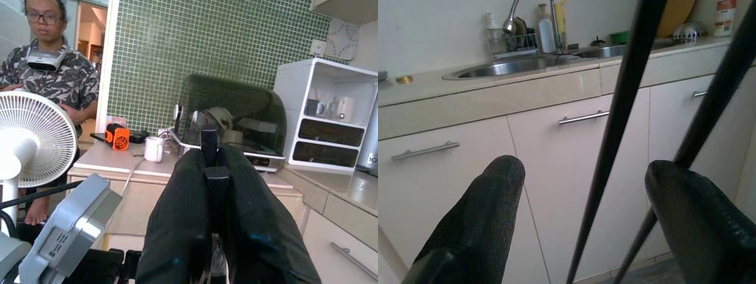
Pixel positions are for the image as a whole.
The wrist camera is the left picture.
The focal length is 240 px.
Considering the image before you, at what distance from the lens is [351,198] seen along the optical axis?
59.6 cm

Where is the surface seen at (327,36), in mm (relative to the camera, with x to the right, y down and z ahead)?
(723, -532, 1233)

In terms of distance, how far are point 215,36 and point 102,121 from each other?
67.0 cm

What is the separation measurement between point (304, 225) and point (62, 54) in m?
1.327

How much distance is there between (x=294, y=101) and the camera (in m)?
0.903

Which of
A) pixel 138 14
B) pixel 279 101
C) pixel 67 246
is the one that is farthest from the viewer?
pixel 138 14

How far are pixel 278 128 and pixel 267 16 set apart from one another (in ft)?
2.055

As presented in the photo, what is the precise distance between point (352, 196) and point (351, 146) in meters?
0.398

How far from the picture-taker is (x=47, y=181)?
828mm

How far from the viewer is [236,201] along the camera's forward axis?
0.209 feet

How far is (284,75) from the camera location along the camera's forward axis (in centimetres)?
98.0

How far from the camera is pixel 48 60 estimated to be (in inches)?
47.43

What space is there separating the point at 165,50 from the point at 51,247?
1082 millimetres

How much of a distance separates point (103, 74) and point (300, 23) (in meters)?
0.999

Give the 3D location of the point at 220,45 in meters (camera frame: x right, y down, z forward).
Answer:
(0.159, -0.449, 1.143)

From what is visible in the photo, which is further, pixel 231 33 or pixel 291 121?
pixel 231 33

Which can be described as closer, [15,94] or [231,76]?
[15,94]

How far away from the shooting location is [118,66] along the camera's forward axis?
1.085 meters

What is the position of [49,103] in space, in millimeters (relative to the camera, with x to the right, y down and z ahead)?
(-438, -111, 755)

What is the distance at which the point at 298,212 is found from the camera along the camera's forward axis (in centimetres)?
74.4

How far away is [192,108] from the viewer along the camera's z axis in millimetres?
820

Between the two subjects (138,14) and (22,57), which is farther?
(22,57)

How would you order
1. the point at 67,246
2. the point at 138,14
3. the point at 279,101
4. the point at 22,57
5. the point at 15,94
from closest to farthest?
1. the point at 67,246
2. the point at 15,94
3. the point at 279,101
4. the point at 138,14
5. the point at 22,57
